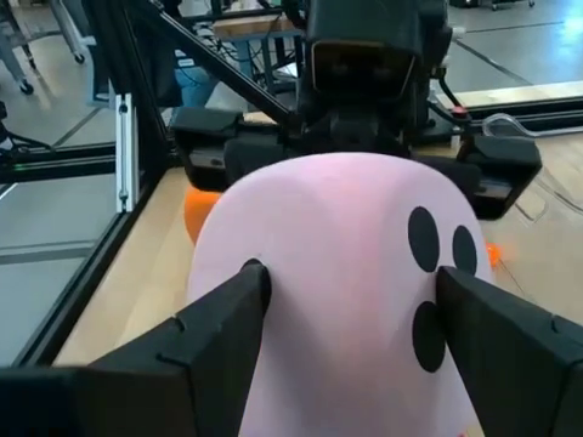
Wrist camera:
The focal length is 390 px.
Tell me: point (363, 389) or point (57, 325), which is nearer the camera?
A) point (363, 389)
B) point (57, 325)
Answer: A)
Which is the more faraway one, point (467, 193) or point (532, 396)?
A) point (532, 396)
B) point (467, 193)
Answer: B)
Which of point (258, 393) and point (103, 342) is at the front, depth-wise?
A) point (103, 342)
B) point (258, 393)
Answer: B)
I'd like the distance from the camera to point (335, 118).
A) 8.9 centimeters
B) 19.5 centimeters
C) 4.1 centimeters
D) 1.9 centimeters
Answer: B)
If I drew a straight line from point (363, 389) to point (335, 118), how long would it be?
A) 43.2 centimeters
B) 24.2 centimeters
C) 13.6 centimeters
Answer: C)
